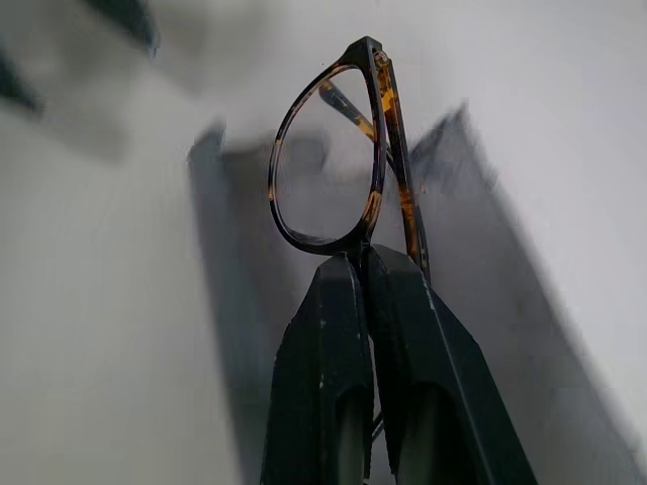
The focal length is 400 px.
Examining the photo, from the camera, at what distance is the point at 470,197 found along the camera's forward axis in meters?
0.19

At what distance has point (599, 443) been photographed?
0.489 ft

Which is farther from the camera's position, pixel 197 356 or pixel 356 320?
pixel 197 356

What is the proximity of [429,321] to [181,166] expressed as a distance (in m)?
0.13

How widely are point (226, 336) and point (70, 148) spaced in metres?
0.10

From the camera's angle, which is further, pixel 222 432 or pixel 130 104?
pixel 130 104

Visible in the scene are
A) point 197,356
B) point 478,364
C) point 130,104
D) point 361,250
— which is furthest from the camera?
point 130,104

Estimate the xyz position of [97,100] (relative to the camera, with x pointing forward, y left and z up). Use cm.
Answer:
(16.8, 9.4, 6.0)

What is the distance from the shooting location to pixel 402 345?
0.204 feet

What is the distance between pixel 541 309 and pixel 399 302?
0.13 metres

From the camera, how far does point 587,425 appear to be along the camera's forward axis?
0.15 meters

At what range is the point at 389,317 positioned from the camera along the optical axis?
68mm

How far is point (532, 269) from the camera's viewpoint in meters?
0.18

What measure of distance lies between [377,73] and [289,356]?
0.08 meters

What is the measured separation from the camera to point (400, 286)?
0.07 metres

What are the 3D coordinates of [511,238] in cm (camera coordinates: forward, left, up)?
(18.5, -9.0, 0.1)

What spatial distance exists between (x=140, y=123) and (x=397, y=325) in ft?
0.50

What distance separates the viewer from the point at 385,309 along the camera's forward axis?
2.77 inches

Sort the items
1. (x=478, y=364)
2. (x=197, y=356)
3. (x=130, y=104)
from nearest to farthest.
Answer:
(x=478, y=364) → (x=197, y=356) → (x=130, y=104)

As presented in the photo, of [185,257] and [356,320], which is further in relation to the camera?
[185,257]

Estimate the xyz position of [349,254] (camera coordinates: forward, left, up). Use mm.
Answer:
(105, -8, -3)

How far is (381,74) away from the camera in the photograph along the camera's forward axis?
0.11 meters

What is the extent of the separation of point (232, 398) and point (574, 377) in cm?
13.3
